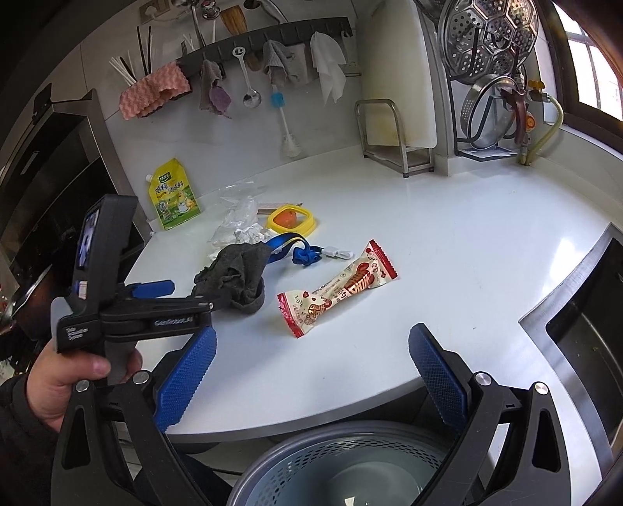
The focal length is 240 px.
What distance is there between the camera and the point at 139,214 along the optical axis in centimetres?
54.6

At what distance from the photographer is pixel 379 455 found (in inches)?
9.58

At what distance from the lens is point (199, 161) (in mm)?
542

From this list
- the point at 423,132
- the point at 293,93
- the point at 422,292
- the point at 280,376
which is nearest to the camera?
the point at 280,376

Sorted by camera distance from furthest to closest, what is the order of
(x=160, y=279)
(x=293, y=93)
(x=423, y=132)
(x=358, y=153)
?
(x=358, y=153) > (x=293, y=93) > (x=160, y=279) > (x=423, y=132)

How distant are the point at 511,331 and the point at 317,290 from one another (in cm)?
20.1

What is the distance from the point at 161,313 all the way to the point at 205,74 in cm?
52.2

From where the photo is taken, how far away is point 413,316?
204 millimetres

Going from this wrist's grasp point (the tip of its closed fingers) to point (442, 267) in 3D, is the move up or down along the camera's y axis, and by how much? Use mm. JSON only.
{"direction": "up", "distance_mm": 35}

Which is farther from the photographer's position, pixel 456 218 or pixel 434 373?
pixel 456 218

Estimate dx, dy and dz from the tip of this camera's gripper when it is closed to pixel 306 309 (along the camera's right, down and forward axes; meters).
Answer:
(-0.006, 0.003, 0.087)

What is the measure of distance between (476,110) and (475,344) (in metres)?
0.391

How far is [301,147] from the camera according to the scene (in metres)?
0.584

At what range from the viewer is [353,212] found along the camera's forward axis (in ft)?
1.245

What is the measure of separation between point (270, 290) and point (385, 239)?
0.161 metres

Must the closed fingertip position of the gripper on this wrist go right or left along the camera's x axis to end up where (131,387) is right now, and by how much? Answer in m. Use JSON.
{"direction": "left", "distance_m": 0.064}

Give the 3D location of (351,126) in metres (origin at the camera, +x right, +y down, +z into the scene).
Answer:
(0.106, -0.382, 0.573)

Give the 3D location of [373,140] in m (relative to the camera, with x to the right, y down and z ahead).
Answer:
(0.154, -0.319, 0.535)

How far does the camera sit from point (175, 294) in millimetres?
328

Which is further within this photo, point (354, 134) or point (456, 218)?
point (354, 134)

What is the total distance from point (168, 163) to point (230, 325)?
0.527 metres

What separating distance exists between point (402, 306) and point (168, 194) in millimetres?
629

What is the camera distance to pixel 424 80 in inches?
11.07

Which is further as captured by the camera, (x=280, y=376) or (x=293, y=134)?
(x=293, y=134)

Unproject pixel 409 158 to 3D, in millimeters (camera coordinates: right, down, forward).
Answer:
(206, -229, 442)

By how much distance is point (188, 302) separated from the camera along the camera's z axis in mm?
159

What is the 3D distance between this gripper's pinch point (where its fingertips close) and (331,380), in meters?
0.077
